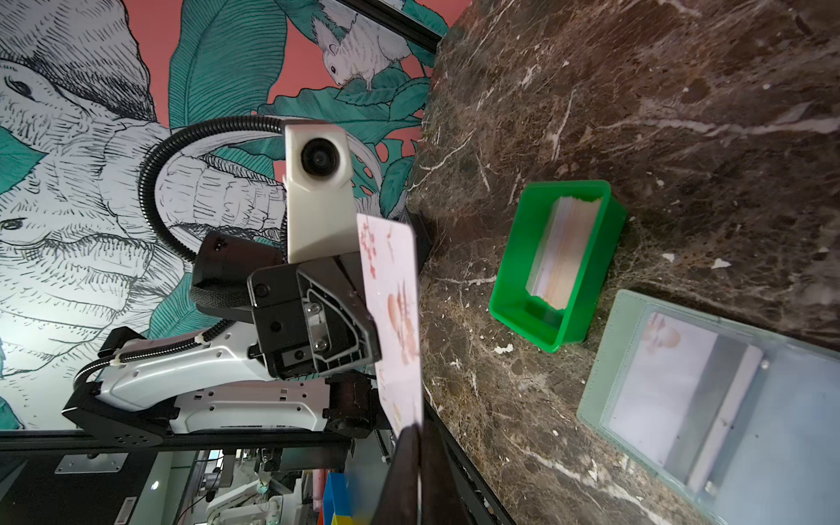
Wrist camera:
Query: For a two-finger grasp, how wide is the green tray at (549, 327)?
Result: That'd be about 3.7in.
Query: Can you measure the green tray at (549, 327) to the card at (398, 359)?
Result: 8.8in
